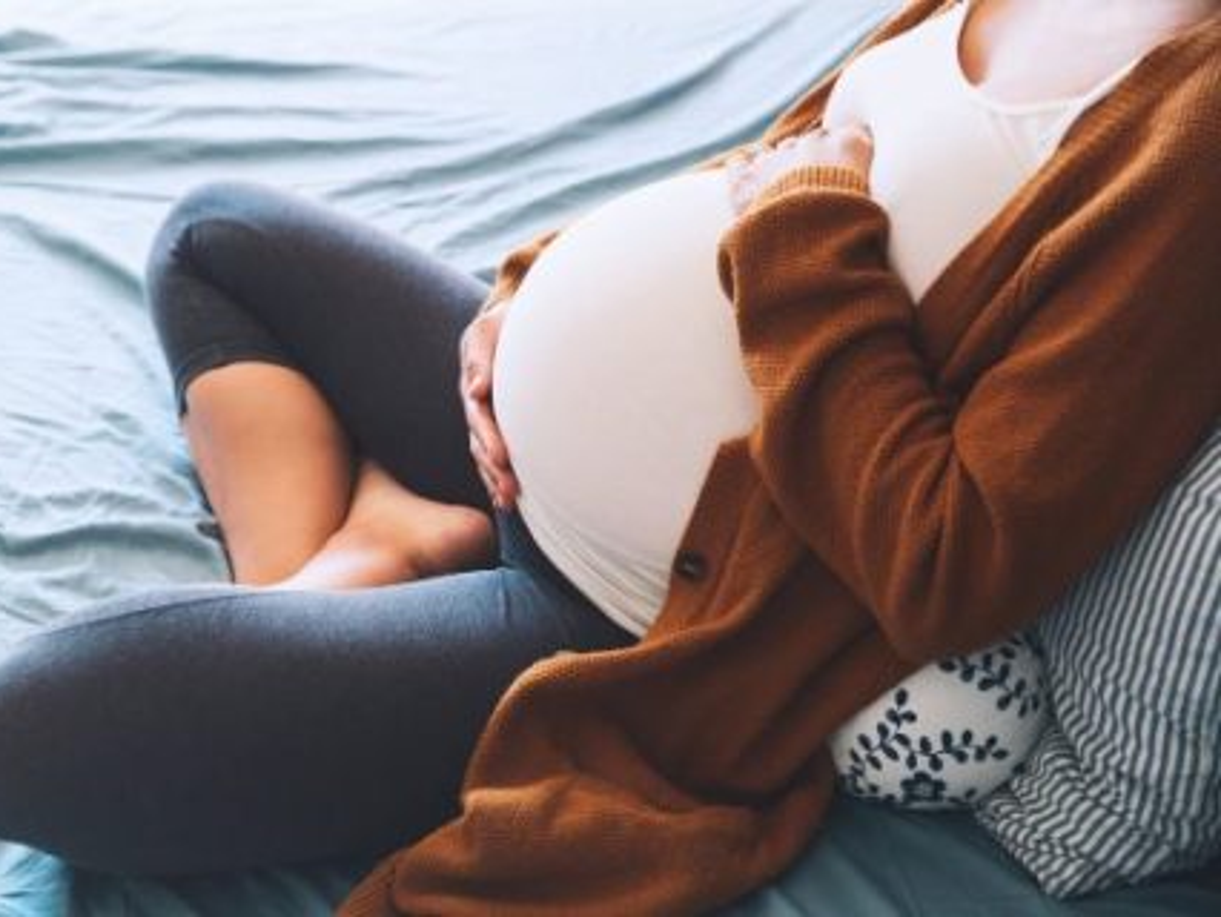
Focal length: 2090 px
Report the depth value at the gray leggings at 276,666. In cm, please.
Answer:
The camera is 144.1 cm from the gray leggings at 276,666.
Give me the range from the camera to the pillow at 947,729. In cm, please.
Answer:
Close to 141.4 cm.
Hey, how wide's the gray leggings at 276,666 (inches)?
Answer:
That'd be about 15.1 in.
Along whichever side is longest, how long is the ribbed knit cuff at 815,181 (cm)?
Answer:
8.5 cm end to end.
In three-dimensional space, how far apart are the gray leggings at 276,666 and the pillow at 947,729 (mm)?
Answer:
It comes to 461 mm.
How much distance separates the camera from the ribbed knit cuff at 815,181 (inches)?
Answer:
57.5 in or so.
